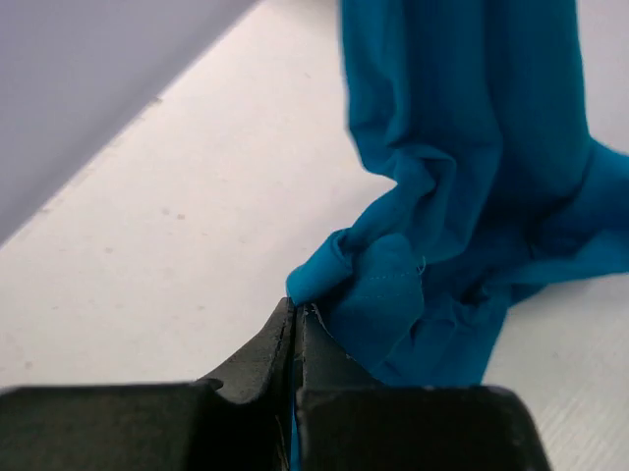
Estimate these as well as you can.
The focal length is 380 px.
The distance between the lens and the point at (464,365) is 31.6cm.
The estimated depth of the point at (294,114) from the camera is 48.6cm.
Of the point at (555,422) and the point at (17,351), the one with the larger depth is the point at (17,351).
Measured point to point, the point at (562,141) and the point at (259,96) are 39.4cm apart.
